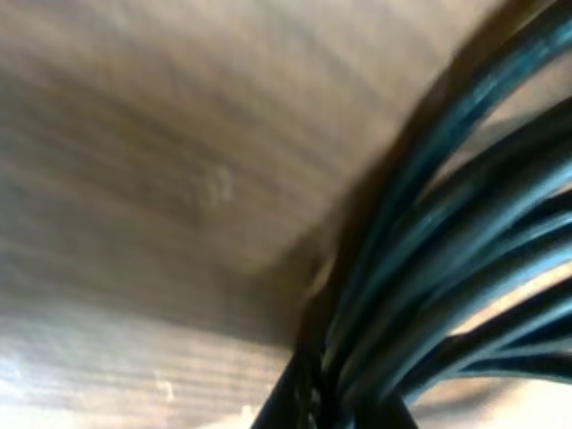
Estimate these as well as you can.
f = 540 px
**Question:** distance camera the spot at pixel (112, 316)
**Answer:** 7.4 centimetres from the camera.

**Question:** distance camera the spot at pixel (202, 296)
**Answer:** 7.6 centimetres from the camera.

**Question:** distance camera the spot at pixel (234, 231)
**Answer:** 6.9 centimetres from the camera.

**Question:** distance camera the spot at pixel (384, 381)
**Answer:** 7.7 centimetres from the camera.

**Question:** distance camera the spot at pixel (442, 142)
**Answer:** 6.7 centimetres from the camera.

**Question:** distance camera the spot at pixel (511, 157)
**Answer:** 7.3 centimetres from the camera.

